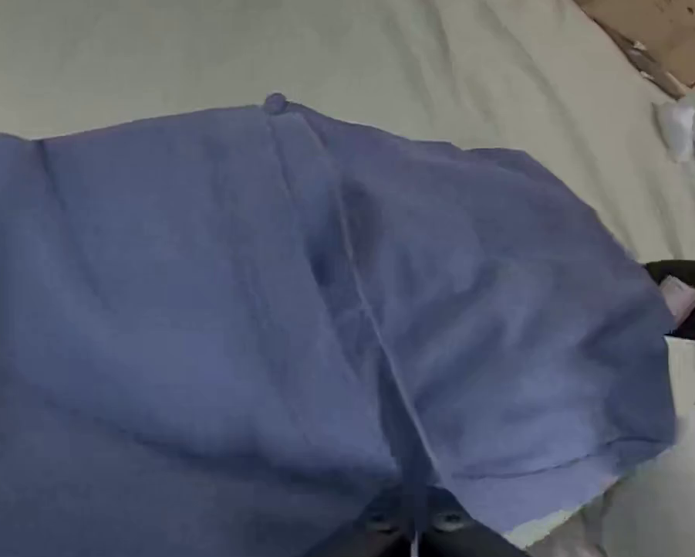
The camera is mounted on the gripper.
The camera is separated from the spot at pixel (x=262, y=70) by 20.3 cm.
The camera sees the spot at pixel (x=689, y=175) at a depth of 43.5 cm.
Measured from the camera, the spot at pixel (x=669, y=305) is 15.4 cm away.
The spot at pixel (x=689, y=175) and the spot at pixel (x=262, y=70) are 52.8 cm apart.
The camera depth at the spot at pixel (x=666, y=280) is 15.6 cm.
Of the spot at pixel (x=104, y=550) and the spot at pixel (x=325, y=64), the one sitting further away is the spot at pixel (x=325, y=64).
